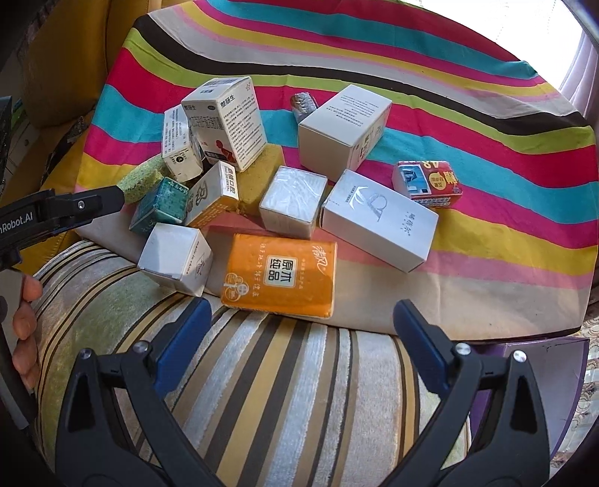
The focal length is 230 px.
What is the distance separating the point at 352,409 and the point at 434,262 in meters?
0.138

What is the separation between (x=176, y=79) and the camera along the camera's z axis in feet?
0.944

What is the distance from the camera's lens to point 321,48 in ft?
1.181

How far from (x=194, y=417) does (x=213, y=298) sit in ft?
0.324

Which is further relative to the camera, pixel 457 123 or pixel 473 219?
pixel 457 123

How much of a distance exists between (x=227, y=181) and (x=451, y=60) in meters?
0.564

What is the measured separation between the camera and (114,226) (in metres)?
0.195

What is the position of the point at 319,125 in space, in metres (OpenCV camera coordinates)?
(0.013, -0.087, 0.173)

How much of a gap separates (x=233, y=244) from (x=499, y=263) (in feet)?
0.830

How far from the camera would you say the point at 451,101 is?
0.295 meters

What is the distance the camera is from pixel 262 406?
0.290 ft

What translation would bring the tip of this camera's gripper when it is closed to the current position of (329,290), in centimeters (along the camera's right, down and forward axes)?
(1.6, 0.0, 1.3)

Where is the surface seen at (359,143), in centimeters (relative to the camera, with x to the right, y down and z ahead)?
(4.5, -7.3, 17.3)

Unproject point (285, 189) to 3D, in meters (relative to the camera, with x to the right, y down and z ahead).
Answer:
(-0.013, -0.032, 0.167)

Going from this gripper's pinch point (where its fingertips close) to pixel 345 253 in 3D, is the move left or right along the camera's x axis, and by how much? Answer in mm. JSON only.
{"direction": "right", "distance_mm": 32}

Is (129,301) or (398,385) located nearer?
(398,385)

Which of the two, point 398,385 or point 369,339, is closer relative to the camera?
point 398,385

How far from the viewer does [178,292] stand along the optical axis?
0.161 metres

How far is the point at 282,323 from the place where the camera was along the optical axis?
15.1 centimetres

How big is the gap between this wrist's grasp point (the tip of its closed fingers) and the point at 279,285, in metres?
0.021

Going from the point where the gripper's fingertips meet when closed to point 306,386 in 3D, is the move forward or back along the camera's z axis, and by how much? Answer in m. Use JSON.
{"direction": "back", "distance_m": 0.027}

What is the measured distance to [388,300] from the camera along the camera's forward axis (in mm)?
164

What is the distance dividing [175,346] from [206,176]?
12.2 cm

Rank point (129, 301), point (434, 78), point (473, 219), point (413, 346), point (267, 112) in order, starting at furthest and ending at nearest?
point (434, 78) → point (267, 112) → point (473, 219) → point (129, 301) → point (413, 346)

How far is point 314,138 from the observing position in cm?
17.8

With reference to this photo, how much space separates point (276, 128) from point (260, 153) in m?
0.078

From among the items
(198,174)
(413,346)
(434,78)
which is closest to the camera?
(413,346)
